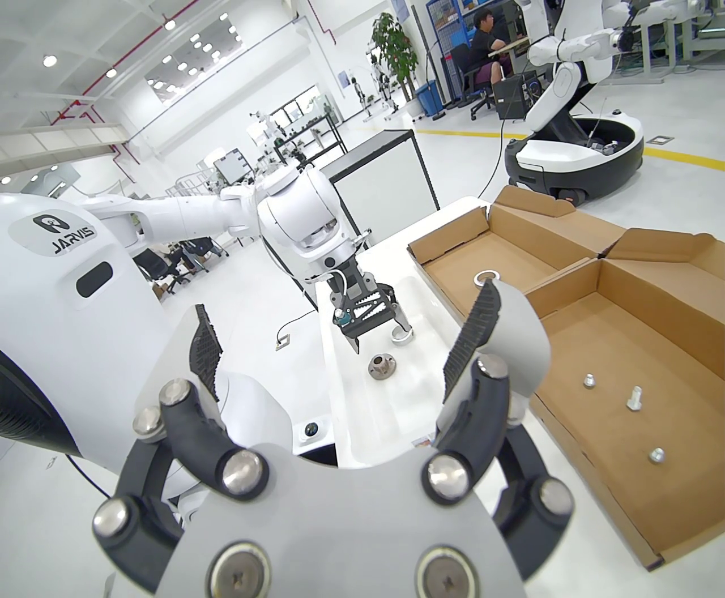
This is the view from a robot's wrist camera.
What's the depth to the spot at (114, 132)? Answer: about 570.4 centimetres
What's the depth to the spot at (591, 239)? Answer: about 44.7 centimetres
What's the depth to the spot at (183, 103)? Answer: about 549.5 centimetres
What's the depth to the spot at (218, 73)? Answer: about 534.1 centimetres
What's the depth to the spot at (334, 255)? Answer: about 38.2 centimetres
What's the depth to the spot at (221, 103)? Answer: about 557.9 centimetres
